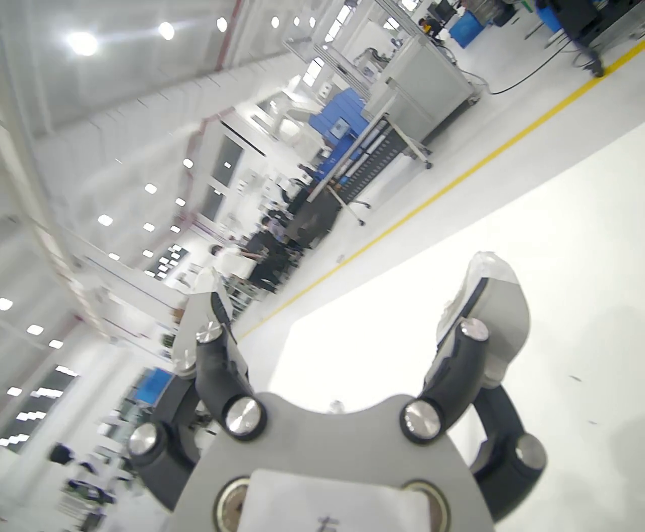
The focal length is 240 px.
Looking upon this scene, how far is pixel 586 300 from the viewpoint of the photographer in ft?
0.782

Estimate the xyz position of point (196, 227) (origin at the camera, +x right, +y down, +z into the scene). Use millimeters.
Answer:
(-4026, -837, 7376)

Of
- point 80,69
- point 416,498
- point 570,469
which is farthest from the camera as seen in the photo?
point 80,69

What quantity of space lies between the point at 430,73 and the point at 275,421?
10.590 ft

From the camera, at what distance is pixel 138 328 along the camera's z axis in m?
6.547

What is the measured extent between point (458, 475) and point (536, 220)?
0.408 metres

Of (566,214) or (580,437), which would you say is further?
(566,214)

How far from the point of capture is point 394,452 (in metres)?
0.066

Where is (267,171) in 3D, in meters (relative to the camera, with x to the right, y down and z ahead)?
(-1.528, -2.160, 6.249)

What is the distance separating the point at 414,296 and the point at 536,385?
23.9cm

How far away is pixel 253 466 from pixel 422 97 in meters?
3.258

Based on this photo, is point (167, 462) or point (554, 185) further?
point (554, 185)

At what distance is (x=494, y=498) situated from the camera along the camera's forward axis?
0.214 ft

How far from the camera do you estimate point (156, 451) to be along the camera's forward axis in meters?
0.072

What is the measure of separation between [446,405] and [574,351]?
25.7 centimetres

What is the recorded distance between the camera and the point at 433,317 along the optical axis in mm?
395

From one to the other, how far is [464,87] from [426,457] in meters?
3.270

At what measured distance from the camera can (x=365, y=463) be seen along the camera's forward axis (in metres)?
0.064

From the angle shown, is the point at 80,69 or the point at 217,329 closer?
the point at 217,329

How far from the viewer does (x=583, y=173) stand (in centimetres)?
32.3

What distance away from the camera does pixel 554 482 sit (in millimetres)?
174

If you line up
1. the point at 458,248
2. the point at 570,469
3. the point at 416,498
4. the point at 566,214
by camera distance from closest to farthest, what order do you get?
the point at 416,498 → the point at 570,469 → the point at 566,214 → the point at 458,248

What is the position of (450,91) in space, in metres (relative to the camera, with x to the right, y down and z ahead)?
(1.320, -1.732, 2.495)
